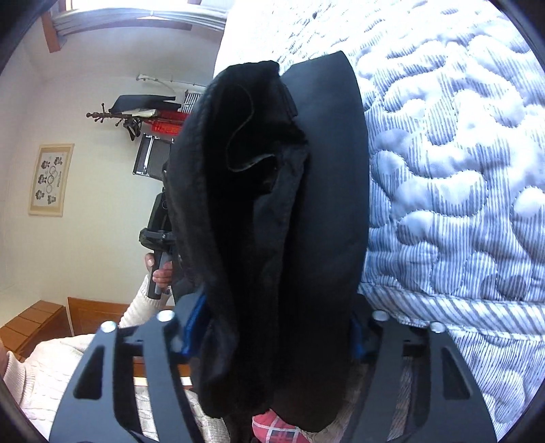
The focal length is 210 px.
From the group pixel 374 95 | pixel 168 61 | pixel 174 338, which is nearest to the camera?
pixel 174 338

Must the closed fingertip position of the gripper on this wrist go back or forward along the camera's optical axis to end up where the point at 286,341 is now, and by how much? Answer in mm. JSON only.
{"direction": "back", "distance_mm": 38}

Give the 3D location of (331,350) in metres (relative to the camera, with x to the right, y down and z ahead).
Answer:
(0.028, 0.062, 0.087)

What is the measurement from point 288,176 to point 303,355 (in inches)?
3.35

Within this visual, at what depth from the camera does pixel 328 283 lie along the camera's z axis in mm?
85

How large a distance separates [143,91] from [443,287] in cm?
302.0

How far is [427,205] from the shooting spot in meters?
0.072

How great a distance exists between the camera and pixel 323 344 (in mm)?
87

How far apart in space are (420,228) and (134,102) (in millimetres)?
2417

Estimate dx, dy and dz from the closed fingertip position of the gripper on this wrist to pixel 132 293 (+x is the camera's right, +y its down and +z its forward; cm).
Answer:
(-171.0, 79.5, 187.0)

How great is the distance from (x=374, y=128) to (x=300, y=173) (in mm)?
53

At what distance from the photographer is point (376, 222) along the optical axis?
0.099 metres

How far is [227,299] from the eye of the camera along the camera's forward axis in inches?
3.07

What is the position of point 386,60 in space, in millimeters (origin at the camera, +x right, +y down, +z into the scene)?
(61, -89, 76)

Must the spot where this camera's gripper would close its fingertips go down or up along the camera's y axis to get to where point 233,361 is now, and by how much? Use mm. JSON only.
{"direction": "down", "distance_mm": 29}

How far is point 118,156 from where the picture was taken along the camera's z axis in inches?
72.39

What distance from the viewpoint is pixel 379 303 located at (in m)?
0.096

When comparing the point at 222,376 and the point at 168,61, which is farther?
the point at 168,61

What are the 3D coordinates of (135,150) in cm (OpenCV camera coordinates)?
(-162.1, -85.8, 193.6)

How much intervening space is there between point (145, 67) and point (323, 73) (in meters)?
2.951

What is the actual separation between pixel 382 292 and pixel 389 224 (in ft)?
0.119

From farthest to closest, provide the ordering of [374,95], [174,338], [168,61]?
[168,61], [374,95], [174,338]

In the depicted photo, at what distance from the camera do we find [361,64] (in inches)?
3.68

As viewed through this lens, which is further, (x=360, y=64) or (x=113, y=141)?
(x=113, y=141)

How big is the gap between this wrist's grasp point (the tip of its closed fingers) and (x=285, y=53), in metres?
0.254

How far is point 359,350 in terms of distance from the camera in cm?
6.6

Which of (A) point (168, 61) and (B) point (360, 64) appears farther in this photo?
(A) point (168, 61)
